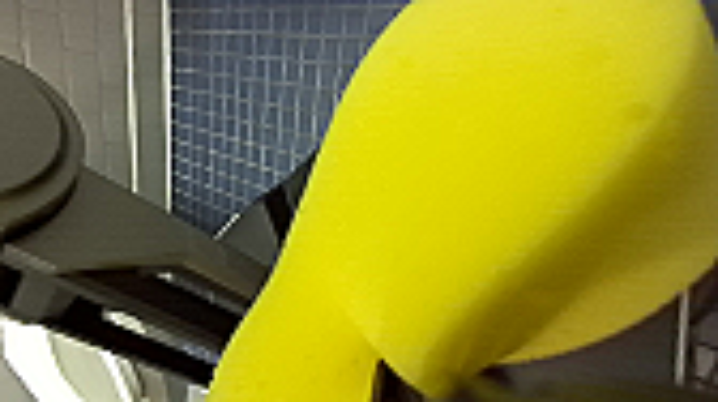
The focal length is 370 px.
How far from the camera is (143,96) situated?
3.584ft

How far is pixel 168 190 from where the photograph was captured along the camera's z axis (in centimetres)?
123.2

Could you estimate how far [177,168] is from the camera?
3.876ft

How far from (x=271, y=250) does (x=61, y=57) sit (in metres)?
0.816

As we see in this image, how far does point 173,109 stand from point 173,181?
0.232 metres

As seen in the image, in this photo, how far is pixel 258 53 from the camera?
2.907ft

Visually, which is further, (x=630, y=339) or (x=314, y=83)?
(x=314, y=83)

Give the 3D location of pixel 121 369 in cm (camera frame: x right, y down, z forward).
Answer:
(-36.4, 26.6, 59.6)

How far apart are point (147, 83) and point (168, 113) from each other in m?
0.102

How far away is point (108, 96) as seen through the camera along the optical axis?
102.7 cm

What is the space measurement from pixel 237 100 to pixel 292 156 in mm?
234

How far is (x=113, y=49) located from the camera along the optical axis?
1002 millimetres

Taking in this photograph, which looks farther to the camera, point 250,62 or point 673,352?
point 250,62

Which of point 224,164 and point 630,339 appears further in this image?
point 224,164

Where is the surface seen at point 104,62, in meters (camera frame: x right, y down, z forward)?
(-0.655, -0.382, 0.995)

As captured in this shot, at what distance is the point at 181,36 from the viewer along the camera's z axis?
3.456 ft

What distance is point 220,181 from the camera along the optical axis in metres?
1.057

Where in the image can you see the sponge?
[514,181]
